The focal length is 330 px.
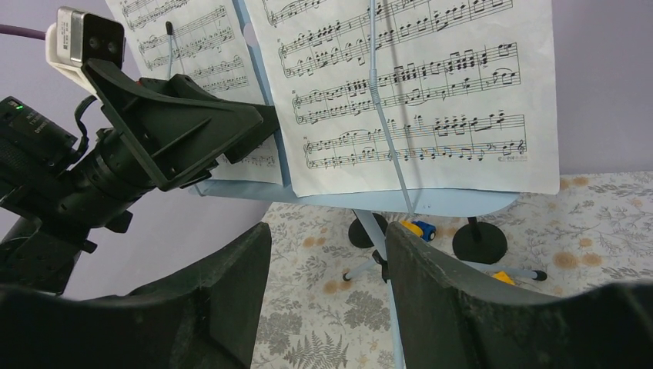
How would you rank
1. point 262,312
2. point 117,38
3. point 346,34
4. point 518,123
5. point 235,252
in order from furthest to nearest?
point 262,312
point 117,38
point 346,34
point 518,123
point 235,252

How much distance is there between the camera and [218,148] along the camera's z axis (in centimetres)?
23.2

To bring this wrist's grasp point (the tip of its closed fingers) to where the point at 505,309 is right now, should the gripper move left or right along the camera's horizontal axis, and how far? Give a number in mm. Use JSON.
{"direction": "right", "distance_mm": 26}

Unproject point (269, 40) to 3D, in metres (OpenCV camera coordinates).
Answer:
(-0.050, -0.122, 0.274)

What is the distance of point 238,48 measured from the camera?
0.301 meters

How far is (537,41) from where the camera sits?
6.65 inches

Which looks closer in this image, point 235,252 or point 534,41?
point 235,252

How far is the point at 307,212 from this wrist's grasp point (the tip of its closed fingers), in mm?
918

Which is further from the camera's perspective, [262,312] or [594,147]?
[262,312]

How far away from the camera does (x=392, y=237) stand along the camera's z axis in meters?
0.134

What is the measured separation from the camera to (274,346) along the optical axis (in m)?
0.769

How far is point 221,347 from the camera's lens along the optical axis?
0.083m

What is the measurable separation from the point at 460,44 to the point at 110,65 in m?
0.237

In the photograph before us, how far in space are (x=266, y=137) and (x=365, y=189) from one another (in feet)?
0.349

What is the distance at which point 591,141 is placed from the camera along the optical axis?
687mm

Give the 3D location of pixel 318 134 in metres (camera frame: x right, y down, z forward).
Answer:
(-0.010, -0.046, 0.284)

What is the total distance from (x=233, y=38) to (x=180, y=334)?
294 millimetres

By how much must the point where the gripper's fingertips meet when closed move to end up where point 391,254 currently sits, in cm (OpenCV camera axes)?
(2.6, 0.9, -1.5)

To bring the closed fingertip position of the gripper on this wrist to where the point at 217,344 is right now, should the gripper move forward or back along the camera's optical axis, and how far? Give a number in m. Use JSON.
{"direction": "back", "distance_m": 0.069}

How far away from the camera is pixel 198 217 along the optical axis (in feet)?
3.295

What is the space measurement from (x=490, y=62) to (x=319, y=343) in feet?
2.250

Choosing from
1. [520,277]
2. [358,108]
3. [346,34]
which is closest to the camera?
[346,34]

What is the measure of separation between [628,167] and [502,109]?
2.387 ft

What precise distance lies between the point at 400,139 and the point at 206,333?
0.661 ft

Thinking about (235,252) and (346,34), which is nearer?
(235,252)

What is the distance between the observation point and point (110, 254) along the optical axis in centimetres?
79.6

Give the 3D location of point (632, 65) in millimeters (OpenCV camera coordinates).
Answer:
(520, -211, 566)
